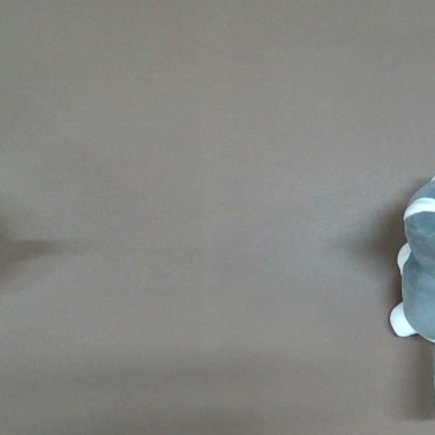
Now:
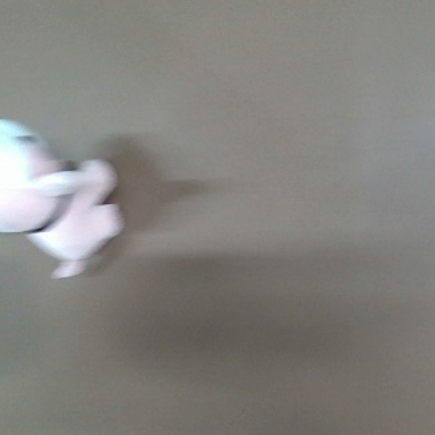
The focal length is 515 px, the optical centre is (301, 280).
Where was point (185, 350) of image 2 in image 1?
[23, 418]
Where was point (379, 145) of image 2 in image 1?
[222, 208]
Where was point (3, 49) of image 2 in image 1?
out of view
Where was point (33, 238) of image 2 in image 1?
out of view
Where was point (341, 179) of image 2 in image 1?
[188, 239]
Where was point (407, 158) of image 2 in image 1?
[248, 220]
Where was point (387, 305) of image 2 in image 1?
[234, 357]
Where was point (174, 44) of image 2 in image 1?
[24, 111]
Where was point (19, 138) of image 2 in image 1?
out of view
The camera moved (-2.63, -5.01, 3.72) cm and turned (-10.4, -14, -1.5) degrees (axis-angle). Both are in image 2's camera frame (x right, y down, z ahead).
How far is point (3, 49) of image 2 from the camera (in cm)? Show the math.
Same point in image 1: out of view, so can't triangulate
Depth by eye ≈ 64.4 cm
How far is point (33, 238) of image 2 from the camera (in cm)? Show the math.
Same point in image 1: out of view, so can't triangulate
Depth by eye ≈ 68.3 cm
